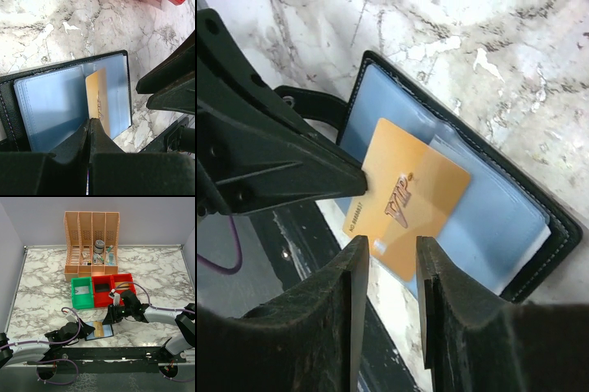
distance from camera to the sleeve at column 495, row 219? Answer: 15.7 cm
the surface at column 238, row 111 further from lens than the surface at column 283, row 247 Answer: no
camera to the surface at column 258, row 275 distance pls Answer: 42.0 cm
Estimate the distance from the camera to the surface at column 464, row 241. Answer: 17.1 cm
